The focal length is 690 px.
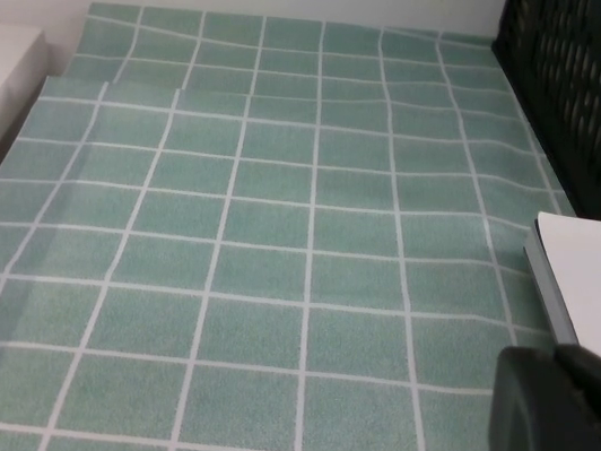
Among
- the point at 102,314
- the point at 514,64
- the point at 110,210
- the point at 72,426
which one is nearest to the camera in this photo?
the point at 72,426

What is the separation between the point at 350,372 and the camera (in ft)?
1.003

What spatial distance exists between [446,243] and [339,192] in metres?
0.070

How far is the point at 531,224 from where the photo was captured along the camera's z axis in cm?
40.0

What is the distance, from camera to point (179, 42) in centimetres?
54.3

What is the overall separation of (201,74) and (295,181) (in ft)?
0.487

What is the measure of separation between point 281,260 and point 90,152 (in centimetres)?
14.8

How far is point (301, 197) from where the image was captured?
1.319 ft

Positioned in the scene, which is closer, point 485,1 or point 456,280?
point 456,280

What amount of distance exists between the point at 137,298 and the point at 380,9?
35.8 centimetres

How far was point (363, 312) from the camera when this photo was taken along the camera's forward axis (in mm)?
334

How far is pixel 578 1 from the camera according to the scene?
0.435 metres

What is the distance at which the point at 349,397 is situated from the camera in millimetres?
296

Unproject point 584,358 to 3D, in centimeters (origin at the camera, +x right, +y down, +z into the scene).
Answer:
(4.4, 2.1, 10.8)

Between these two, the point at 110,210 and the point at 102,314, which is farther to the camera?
the point at 110,210

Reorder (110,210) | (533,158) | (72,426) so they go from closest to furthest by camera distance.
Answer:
(72,426) → (110,210) → (533,158)

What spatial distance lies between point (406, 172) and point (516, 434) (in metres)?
0.334

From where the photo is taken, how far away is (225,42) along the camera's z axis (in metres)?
0.550

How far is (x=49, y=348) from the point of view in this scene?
303 mm

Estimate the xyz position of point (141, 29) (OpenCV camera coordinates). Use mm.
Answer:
(-126, -156, 546)

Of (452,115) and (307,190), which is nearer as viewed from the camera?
(307,190)

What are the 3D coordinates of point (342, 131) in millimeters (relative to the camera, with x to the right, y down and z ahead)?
(28, -63, 462)

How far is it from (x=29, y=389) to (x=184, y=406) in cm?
6.5
